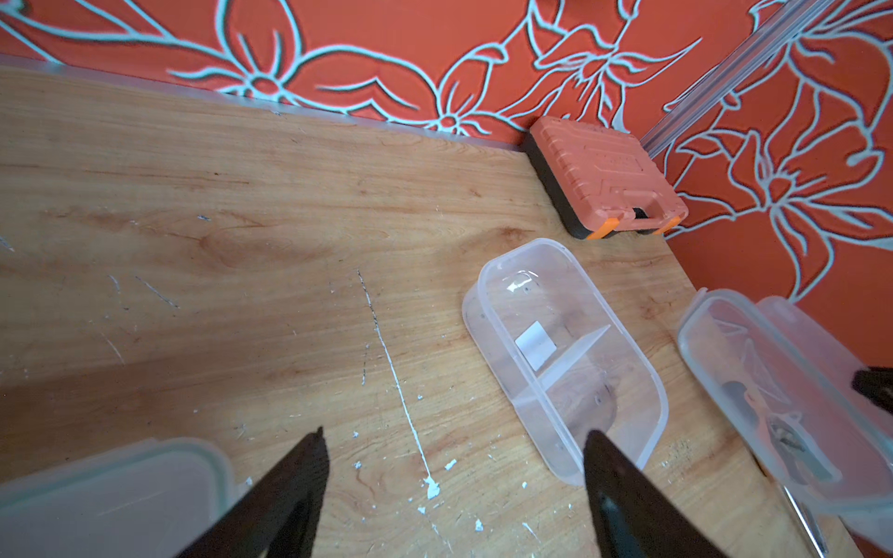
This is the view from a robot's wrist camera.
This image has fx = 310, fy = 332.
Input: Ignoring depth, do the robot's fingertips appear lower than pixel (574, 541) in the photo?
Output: No
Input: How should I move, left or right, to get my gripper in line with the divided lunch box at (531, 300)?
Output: Right
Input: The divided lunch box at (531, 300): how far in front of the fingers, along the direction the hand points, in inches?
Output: Around 9.7 in
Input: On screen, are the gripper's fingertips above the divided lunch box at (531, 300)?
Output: No
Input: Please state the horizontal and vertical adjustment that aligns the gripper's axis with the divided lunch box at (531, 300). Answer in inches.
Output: Right: 3.7 in, down: 4.1 in
